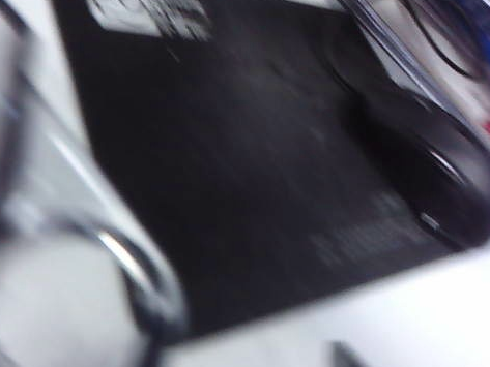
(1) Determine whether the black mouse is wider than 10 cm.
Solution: no
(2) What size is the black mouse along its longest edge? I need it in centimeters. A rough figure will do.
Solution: around 10 cm
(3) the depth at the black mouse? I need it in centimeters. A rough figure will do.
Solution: around 26 cm
